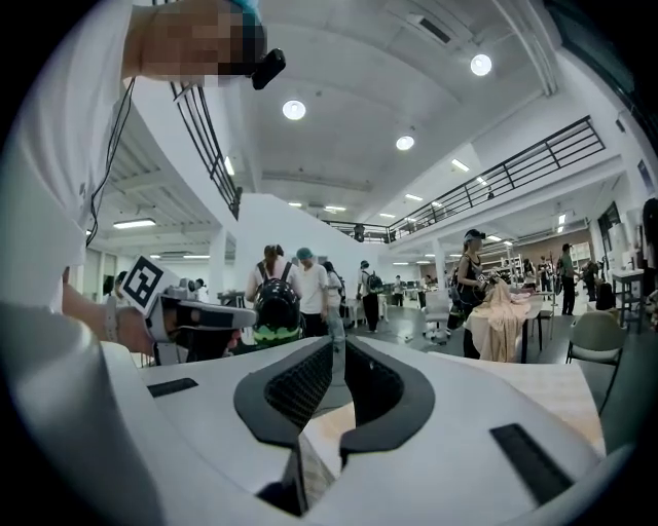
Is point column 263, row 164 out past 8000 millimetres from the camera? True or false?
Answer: false
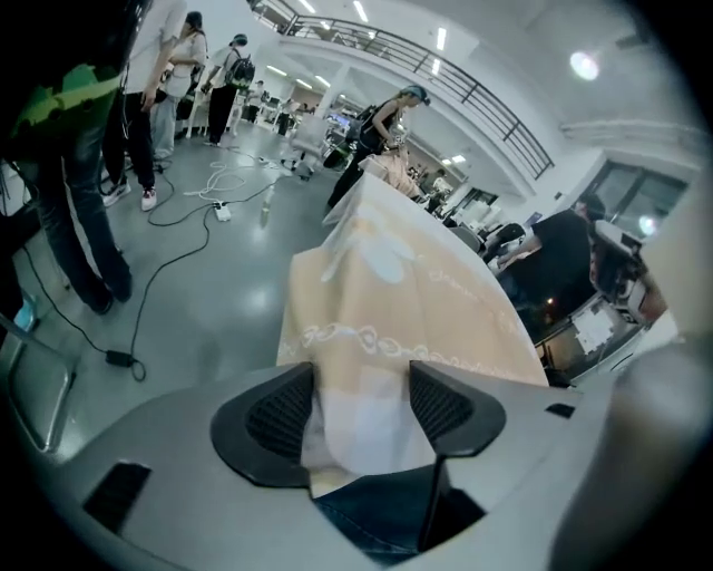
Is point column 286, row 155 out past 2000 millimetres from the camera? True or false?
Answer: true
